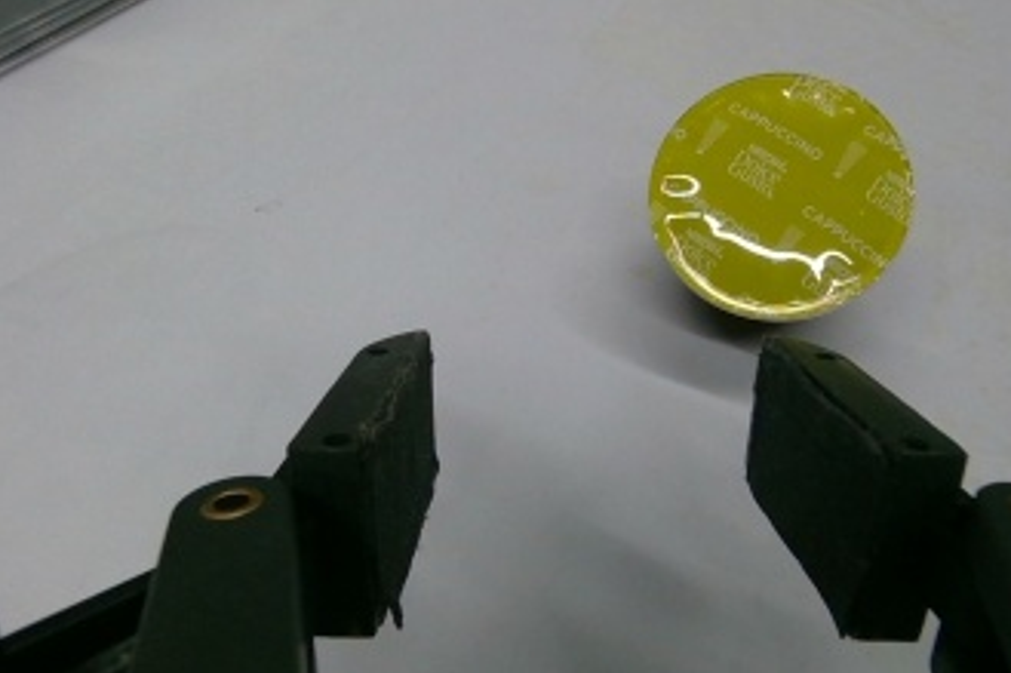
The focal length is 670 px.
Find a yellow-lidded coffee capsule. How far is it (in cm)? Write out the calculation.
Position in the image: (785, 195)
Edges: (664, 254), (897, 137)
Size in pixels = sqrt((897 - 664)**2 + (254 - 137)**2) = 261 px
Actual size ~ 5.3 cm
Depth = focal length * actual size / size in pixels = 670 * 5.3 / 261 = 13.6 cm
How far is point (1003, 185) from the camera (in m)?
0.196
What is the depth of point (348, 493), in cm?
6.9
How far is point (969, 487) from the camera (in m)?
0.138
